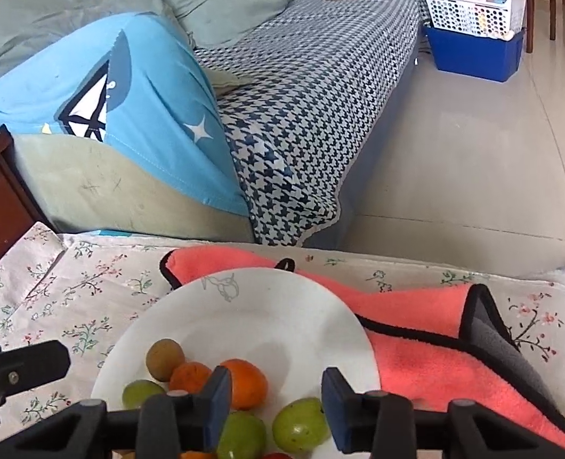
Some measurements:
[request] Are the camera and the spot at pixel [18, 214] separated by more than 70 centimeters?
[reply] No
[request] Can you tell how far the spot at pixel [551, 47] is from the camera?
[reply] 165.3 centimeters or so.
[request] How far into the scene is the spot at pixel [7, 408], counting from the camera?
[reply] Maybe 27.1 centimeters.
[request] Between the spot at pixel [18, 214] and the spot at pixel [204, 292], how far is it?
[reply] I get 35.9 centimeters.
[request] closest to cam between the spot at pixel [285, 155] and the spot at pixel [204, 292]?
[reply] Closer: the spot at pixel [204, 292]
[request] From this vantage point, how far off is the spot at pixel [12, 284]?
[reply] The spot at pixel [12, 284] sits about 40.4 centimeters away.
